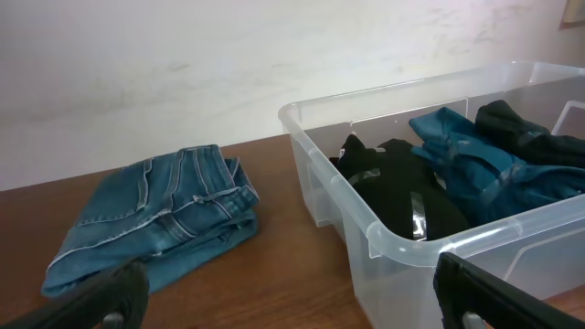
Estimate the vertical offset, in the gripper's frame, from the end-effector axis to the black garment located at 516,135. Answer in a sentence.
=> The up/down offset of the black garment located at 516,135 from the tool axis, in gripper coordinates, is 5.1 centimetres down.
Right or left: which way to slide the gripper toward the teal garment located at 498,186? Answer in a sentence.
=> The teal garment located at 498,186 is positioned to the gripper's right.
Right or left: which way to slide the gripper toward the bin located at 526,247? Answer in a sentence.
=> The bin located at 526,247 is positioned to the gripper's right.
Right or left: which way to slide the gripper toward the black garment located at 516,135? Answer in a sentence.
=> The black garment located at 516,135 is positioned to the gripper's right.
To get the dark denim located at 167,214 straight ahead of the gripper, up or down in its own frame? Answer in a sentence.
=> To aim directly at the dark denim located at 167,214, the end effector must shift, in its own frame, down.
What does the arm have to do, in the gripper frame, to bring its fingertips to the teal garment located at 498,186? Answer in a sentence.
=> The TCP reaches the teal garment located at 498,186 after a tool-frame translation of 20.9 centimetres right, 7.9 centimetres down and 18.9 centimetres forward.
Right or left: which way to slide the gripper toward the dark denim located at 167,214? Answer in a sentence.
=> The dark denim located at 167,214 is positioned to the gripper's left.
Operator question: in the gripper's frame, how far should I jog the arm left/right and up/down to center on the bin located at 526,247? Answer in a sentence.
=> In the gripper frame, pointing the fingers straight at the bin located at 526,247 calls for a shift of 15.9 centimetres right and 6.5 centimetres down.
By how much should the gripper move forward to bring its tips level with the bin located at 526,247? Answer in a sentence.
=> Measured along the approach axis, the fingertips are short of the bin located at 526,247 by 8.4 centimetres.
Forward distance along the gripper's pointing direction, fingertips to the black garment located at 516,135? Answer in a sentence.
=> The axial distance from the jaws to the black garment located at 516,135 is 26.1 centimetres.
